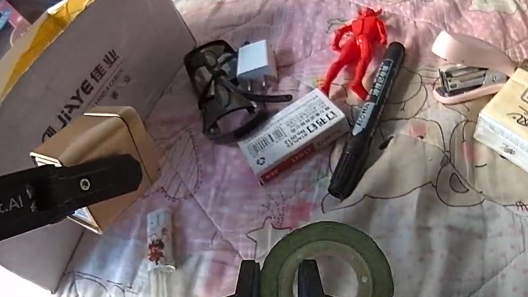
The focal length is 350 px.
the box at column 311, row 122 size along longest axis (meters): 0.069
